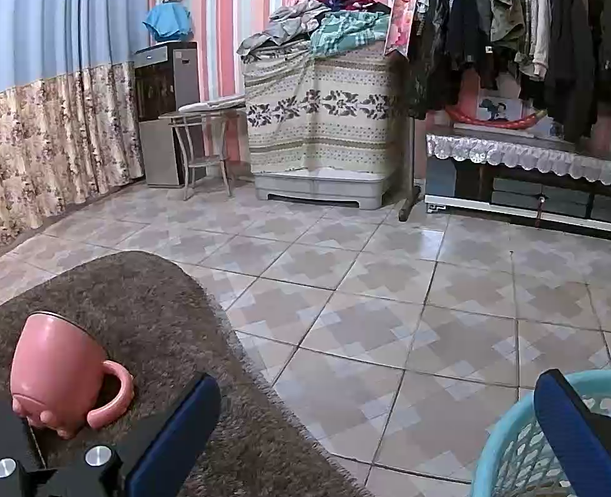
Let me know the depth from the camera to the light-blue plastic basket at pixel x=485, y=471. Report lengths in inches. about 7.1 in
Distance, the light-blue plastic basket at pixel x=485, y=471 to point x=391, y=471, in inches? about 23.2 in
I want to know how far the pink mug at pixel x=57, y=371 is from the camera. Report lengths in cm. about 21.7 cm
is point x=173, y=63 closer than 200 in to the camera yep
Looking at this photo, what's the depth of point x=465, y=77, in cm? about 180.2 cm
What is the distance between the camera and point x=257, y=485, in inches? about 7.6 in
